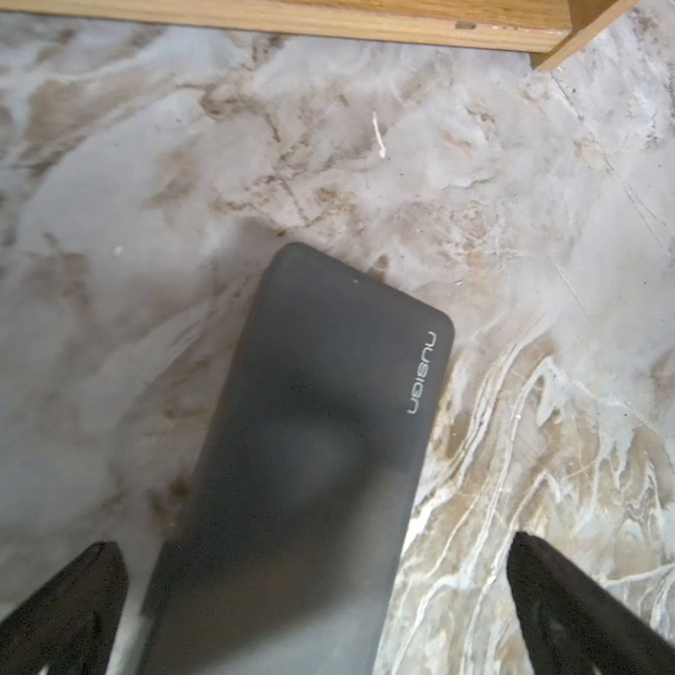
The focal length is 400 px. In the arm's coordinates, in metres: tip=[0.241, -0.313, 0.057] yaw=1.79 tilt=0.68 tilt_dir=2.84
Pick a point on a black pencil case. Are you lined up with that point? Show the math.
Black pencil case: at (309, 432)
Spot straight below the gripper: (289, 529)
Error right in the image ≈ 0.006 m
Error up in the image ≈ 0.025 m
Image right, in the arm's axes = (cos(yaw), sin(yaw)) = (cos(1.79), sin(1.79)) = (-0.217, 0.976)
Image up, in the arm's axes = (-sin(yaw), cos(yaw)) = (-0.976, -0.217)
Move = error right × image right + error up × image up = 0.006 × (-0.217, 0.976) + 0.025 × (-0.976, -0.217) = (-0.026, 0.000) m
Goal = tip + move = (0.241, -0.313) + (-0.026, 0.000) = (0.215, -0.313) m
Length of the move = √((-0.026)² + 0.000²) = 0.026 m
Lined up (within 0.02 m)? 0.026 ≥ 0.02, so no
